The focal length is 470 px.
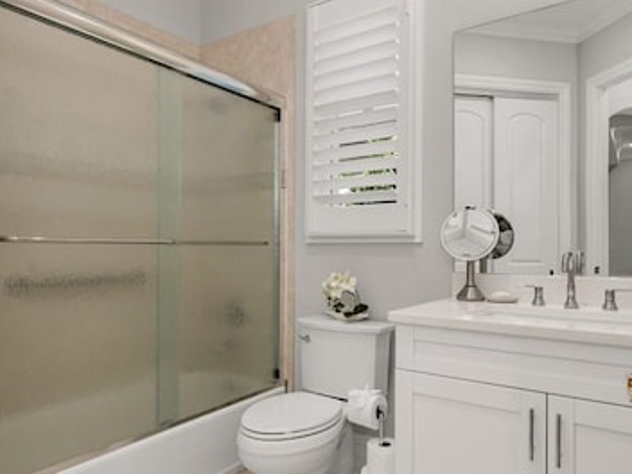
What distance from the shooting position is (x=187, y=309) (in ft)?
6.98

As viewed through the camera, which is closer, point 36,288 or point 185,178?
point 36,288

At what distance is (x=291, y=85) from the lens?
2480 millimetres

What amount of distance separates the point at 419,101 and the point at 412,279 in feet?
2.55

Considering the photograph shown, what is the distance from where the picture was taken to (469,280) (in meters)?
1.81

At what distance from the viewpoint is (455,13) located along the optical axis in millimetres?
1985

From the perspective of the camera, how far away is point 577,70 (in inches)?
67.7

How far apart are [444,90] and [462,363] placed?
3.95ft

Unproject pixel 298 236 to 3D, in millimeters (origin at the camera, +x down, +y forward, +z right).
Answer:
(0, 2441, -82)

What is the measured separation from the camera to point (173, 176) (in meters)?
2.06

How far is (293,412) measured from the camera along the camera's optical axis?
1.79m

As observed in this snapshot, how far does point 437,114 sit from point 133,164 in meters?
1.27

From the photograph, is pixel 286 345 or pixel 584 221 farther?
pixel 286 345

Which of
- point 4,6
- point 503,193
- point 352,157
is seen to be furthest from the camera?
point 352,157

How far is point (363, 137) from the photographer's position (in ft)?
7.22

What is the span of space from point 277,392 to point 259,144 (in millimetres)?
1290

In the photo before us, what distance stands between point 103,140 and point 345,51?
1.17 meters

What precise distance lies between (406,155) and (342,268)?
62 cm

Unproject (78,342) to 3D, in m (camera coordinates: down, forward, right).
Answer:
(0.38, 1.71, -0.85)

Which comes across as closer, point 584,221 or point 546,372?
point 546,372

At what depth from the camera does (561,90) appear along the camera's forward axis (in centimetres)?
175

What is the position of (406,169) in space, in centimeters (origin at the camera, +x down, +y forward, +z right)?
(-29, 207, 40)

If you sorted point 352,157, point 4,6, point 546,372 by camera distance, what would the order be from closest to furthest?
point 546,372 < point 4,6 < point 352,157
